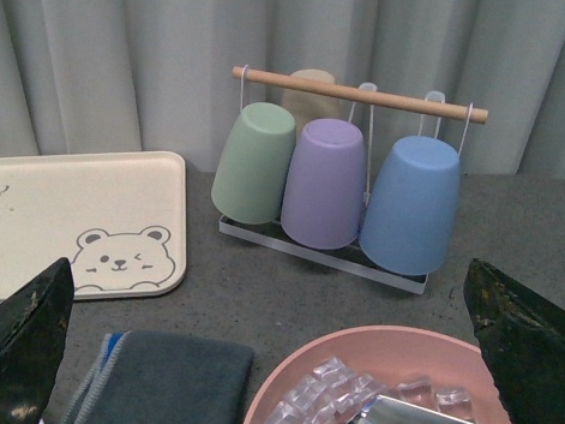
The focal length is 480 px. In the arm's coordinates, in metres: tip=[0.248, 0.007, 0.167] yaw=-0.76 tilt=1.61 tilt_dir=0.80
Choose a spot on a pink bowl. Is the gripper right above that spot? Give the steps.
Pink bowl: at (317, 356)
Spot straight below the gripper: below the picture
Error right in the picture ≈ 0.050 m
Error up in the picture ≈ 0.136 m
Picture right, in the arm's axes = (cos(yaw), sin(yaw)) = (cos(-0.76), sin(-0.76)) = (0.725, -0.689)
Picture up, in the arm's axes = (-sin(yaw), cos(yaw)) = (0.689, 0.725)
Move = error right × picture right + error up × picture up = 0.050 × (0.725, -0.689) + 0.136 × (0.689, 0.725) = (0.130, 0.064) m
New position = tip + move = (0.248, 0.007) + (0.130, 0.064) = (0.378, 0.071) m
Length of the move = √(0.130² + 0.064²) = 0.145 m
Lined up (within 0.02 m)? 0.145 ≥ 0.02, so no
